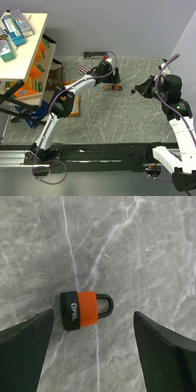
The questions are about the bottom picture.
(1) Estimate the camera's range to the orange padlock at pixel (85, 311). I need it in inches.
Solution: 7.5
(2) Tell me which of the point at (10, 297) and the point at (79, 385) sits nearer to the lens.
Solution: point at (10, 297)
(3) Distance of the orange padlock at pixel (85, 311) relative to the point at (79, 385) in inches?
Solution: 4.2
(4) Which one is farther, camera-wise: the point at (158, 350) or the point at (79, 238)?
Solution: point at (79, 238)
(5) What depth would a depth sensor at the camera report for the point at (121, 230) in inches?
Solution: 9.3
